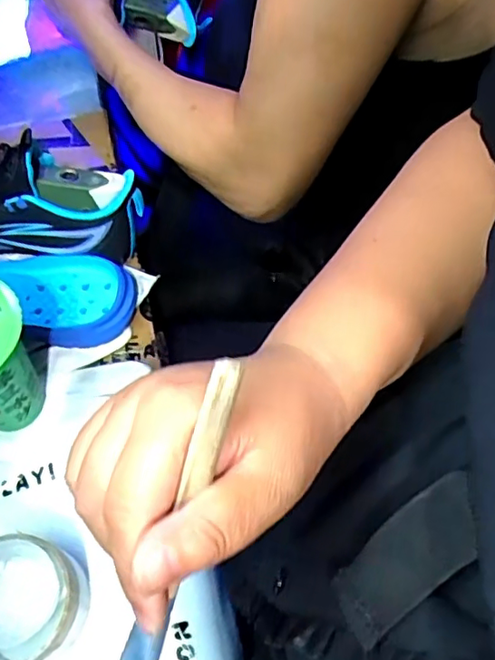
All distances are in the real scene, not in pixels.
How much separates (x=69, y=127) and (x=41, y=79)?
10.5 cm

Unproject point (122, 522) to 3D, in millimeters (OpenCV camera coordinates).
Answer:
(-42, 65, 195)

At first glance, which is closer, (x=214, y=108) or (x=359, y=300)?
(x=359, y=300)

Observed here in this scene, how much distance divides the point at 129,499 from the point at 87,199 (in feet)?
1.194

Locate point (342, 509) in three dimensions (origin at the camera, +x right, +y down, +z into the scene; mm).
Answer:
(46, 88, 292)

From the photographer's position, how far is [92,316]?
0.505m

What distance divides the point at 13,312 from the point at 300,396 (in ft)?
0.797

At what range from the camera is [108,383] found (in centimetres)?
49.7

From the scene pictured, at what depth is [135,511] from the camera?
7.68 inches

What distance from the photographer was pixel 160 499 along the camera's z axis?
197mm

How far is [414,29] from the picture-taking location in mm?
489

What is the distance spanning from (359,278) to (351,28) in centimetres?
25.9

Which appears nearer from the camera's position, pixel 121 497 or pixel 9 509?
pixel 121 497

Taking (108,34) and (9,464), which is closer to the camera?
(9,464)

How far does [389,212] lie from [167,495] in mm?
191

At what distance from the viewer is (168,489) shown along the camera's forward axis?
198 mm

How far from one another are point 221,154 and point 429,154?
8.10 inches

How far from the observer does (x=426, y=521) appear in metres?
0.250

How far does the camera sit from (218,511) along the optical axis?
0.641 feet

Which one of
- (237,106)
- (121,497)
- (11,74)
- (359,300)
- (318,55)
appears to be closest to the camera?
(121,497)

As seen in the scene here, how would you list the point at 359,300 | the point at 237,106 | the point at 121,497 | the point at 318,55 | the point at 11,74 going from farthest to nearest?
the point at 11,74
the point at 237,106
the point at 318,55
the point at 359,300
the point at 121,497

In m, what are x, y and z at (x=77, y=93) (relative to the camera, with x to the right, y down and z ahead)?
(-0.213, -0.295, 0.703)

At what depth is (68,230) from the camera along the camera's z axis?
0.511m
